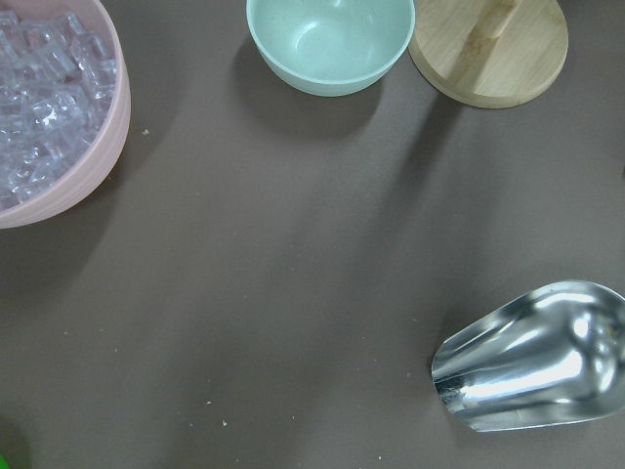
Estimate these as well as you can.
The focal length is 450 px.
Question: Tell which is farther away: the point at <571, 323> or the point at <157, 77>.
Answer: The point at <157, 77>.

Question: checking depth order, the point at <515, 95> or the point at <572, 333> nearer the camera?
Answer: The point at <572, 333>.

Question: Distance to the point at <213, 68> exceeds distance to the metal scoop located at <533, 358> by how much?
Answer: 0.068 m.

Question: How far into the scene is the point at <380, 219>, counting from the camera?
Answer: 0.379 m.

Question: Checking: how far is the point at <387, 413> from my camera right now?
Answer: 0.344 m.

